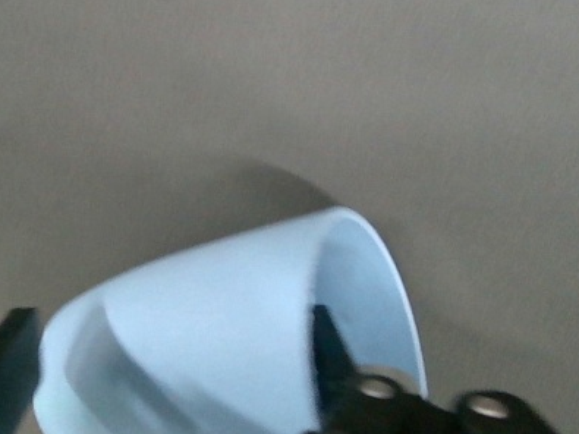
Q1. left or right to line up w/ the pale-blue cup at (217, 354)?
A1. Right

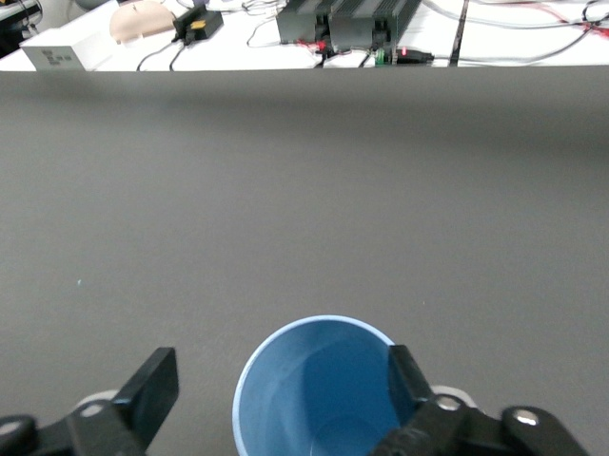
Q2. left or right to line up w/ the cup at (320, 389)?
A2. Right

